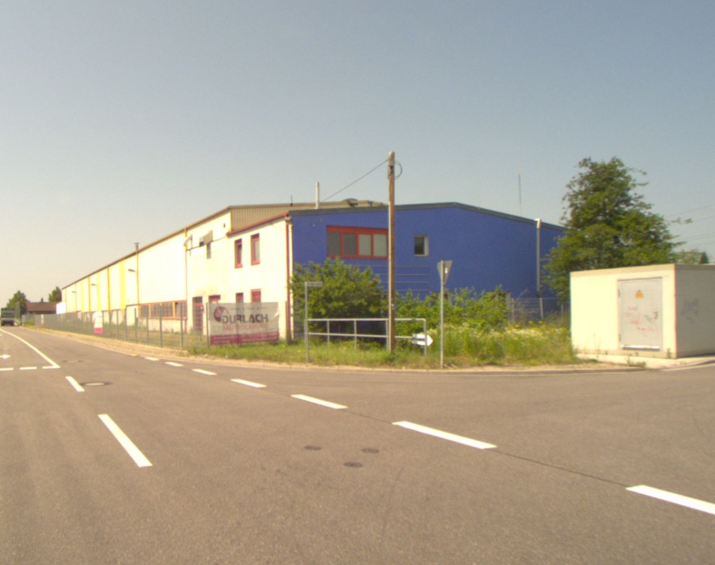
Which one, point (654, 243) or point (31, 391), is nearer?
point (31, 391)

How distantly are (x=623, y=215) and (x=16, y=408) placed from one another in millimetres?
32467

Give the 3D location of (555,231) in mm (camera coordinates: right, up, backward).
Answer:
(11548, 3039, -37387)

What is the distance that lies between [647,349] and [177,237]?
31616 millimetres

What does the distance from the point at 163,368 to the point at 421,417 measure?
9.99 m

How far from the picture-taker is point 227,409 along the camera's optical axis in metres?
8.86

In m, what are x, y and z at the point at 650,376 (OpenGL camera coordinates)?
(7.68, -2.70, -16.88)

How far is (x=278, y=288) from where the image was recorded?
26354mm

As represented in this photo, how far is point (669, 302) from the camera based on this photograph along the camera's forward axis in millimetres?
18674

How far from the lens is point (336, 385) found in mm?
13444

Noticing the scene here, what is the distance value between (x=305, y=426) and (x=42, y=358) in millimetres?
16599

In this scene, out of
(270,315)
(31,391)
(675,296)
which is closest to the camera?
(31,391)

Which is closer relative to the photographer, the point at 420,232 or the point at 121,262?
the point at 420,232

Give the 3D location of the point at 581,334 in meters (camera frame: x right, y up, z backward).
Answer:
(7.28, -1.92, -20.54)

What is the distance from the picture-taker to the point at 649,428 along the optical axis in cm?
905

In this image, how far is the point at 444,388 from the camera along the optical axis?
13375 millimetres

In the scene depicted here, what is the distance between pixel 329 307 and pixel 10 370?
13.3 metres

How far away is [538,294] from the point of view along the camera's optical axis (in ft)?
119

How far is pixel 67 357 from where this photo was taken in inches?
773

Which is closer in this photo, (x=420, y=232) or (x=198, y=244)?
(x=420, y=232)

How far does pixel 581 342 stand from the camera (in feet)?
67.2

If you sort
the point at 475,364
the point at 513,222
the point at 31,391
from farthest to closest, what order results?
the point at 513,222 → the point at 475,364 → the point at 31,391

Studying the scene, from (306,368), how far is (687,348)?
37.6ft
